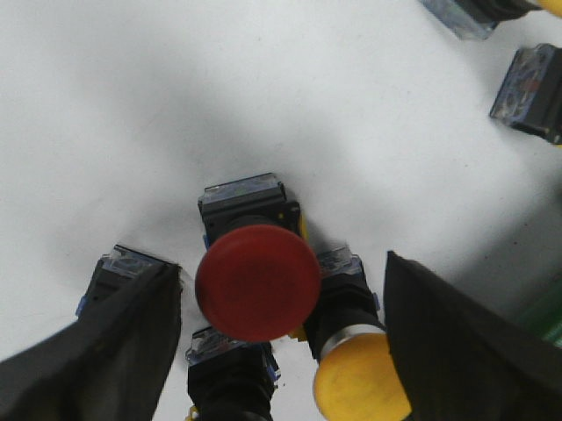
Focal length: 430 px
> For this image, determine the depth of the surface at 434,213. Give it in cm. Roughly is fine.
approximately 21 centimetres
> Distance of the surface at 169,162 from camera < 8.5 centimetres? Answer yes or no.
no
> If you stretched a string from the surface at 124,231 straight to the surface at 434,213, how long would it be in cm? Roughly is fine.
approximately 15 centimetres
